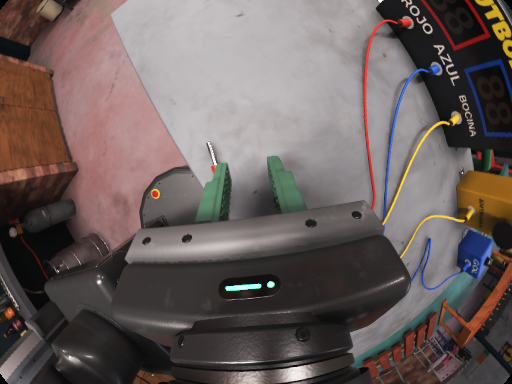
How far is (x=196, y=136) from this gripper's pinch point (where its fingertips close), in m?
0.104

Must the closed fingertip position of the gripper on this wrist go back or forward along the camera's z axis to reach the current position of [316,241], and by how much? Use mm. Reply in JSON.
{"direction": "back", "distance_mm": 99}

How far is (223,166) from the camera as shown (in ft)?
0.495

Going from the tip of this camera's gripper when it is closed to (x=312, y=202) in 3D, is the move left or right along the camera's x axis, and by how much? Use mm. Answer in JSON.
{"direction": "right", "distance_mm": 81}

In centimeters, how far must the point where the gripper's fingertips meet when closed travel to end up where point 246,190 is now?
7.6

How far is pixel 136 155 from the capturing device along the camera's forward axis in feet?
3.336

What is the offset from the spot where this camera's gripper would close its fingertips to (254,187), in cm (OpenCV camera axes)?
(0.4, 1.4, 7.3)

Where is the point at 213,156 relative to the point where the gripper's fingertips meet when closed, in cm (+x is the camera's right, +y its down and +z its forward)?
(-4.4, -2.2, 5.5)

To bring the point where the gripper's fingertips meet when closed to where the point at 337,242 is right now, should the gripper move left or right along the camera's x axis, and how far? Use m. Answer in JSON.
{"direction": "right", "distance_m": 0.036}

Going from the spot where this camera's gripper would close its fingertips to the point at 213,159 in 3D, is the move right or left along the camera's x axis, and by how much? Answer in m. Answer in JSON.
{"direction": "left", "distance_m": 0.044}

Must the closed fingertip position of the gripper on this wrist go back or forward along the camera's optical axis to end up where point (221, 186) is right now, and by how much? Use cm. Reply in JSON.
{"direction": "back", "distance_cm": 3.6}

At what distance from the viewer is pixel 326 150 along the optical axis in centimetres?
22.8

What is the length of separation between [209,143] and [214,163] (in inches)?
0.98

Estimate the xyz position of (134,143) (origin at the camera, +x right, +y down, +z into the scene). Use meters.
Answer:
(-0.771, -0.308, 1.002)

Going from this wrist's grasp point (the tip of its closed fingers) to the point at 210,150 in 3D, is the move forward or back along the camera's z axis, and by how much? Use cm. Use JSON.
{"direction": "forward", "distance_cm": 5.4}

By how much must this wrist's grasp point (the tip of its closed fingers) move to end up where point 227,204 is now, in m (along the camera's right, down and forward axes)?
(-0.013, 0.028, -0.033)

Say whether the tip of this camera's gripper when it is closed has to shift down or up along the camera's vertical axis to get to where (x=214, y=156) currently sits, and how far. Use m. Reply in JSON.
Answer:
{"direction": "up", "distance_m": 0.023}

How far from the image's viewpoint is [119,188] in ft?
3.456
